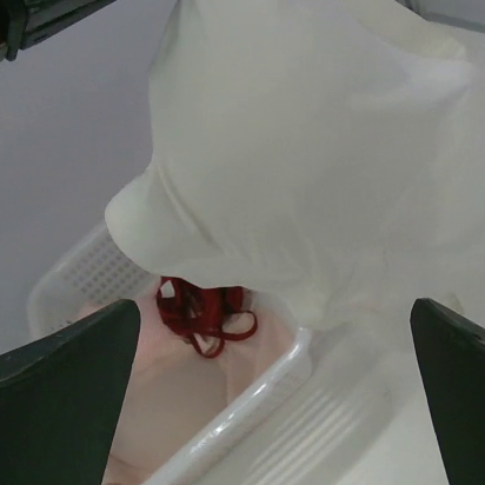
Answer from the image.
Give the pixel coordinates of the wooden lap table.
not found

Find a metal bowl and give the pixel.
no metal bowl visible

